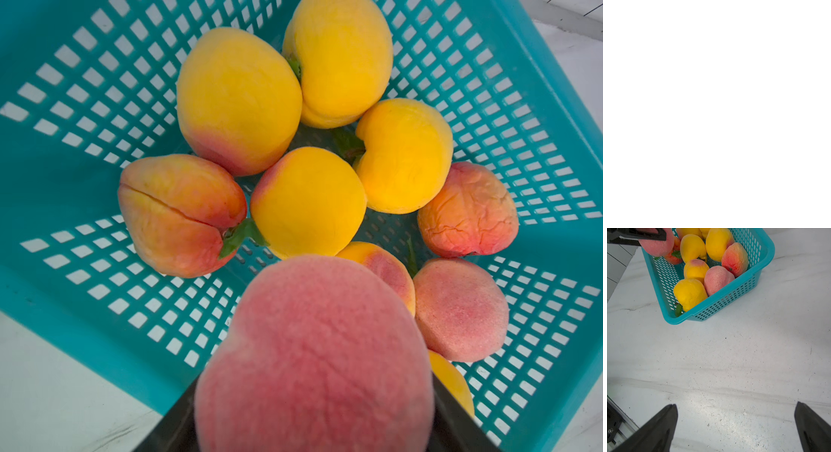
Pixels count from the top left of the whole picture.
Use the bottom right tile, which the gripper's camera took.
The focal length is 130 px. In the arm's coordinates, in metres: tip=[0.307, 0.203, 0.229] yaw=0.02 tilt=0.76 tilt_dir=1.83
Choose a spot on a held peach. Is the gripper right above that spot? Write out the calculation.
Held peach: at (657, 245)
Where the gripper would land: (755, 389)
Offset right in the picture ≈ -0.189 m
Offset up in the picture ≈ 0.275 m
Picture right, in the arm's axes = (cos(yaw), sin(yaw)) = (cos(0.02), sin(0.02)) = (1.000, 0.020)
Picture up, in the arm's axes = (-sin(yaw), cos(yaw)) = (-0.020, 1.000)
Move = offset right × picture right + offset up × picture up = -0.189 × (1.000, 0.020) + 0.275 × (-0.020, 1.000) = (-0.195, 0.271) m
Target = tip + move = (0.307, 0.203) + (-0.195, 0.271) = (0.112, 0.474) m
Length of the move = √((-0.195)² + 0.271²) = 0.334 m
Lined up (within 0.02 m)? 0.334 ≥ 0.02, so no
